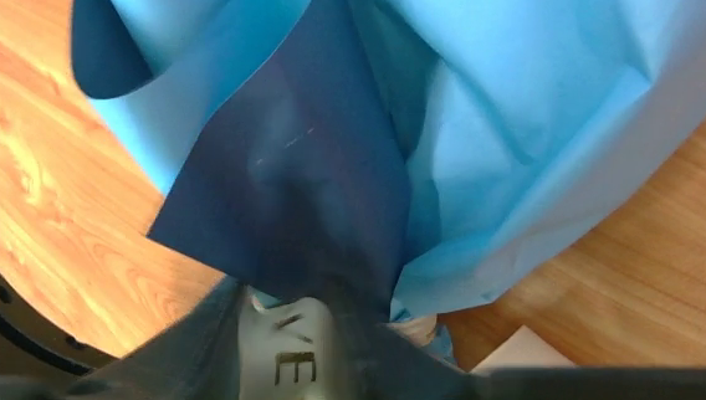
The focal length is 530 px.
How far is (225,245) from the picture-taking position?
120mm

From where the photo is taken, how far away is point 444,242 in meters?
0.142

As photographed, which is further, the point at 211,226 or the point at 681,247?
the point at 681,247

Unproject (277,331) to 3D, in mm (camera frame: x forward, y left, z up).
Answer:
(127, 18, -32)

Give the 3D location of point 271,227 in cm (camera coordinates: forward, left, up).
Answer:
(12.5, 2.0, -0.7)

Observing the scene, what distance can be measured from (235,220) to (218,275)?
0.159m

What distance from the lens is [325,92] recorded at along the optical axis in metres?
0.122

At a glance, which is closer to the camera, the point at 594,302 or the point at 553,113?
the point at 553,113

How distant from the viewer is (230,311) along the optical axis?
0.106 metres

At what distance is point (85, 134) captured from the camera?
0.331 metres

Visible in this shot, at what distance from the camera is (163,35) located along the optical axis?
0.376 feet

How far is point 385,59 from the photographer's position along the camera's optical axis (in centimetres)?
14.3

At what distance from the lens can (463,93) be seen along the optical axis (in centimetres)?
13.3

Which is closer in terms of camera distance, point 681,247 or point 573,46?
point 573,46

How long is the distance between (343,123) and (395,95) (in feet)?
0.081

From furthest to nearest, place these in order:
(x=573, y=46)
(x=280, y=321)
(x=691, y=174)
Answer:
(x=691, y=174) → (x=280, y=321) → (x=573, y=46)

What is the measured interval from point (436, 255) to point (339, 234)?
27 millimetres

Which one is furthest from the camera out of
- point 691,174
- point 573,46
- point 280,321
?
point 691,174

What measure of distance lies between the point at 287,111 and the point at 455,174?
0.159ft

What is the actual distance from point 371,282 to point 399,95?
5.1 cm

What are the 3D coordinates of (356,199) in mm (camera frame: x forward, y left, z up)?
(133, 0, 0)

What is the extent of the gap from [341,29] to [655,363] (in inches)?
5.01

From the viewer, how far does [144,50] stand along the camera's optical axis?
0.382 feet
